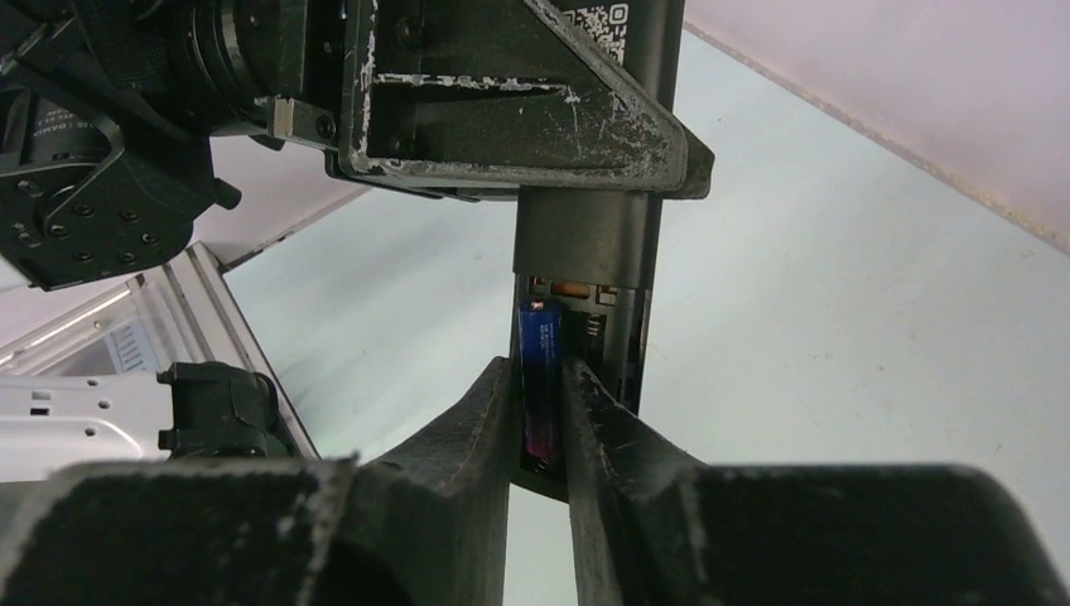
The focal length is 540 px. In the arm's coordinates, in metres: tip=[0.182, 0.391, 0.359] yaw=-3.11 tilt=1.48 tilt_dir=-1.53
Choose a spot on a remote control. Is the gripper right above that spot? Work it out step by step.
Remote control: at (593, 246)
Going straight down, the gripper lands at: (537, 367)
Offset right in the picture ≈ 0.018 m
Offset up in the picture ≈ 0.016 m
Picture right, in the arm's axes = (cos(yaw), sin(yaw)) = (cos(-3.11), sin(-3.11)) = (-1.000, -0.032)
Picture up, in the arm's axes = (-sin(yaw), cos(yaw)) = (0.032, -1.000)
Move = offset right × picture right + offset up × picture up = 0.018 × (-1.000, -0.032) + 0.016 × (0.032, -1.000) = (-0.017, -0.017) m
Goal = tip + move = (0.182, 0.391) + (-0.017, -0.017) = (0.165, 0.374) m
Distance to move = √((-0.017)² + (-0.017)²) = 0.024 m
Lined up (within 0.02 m)? 0.024 ≥ 0.02, so no
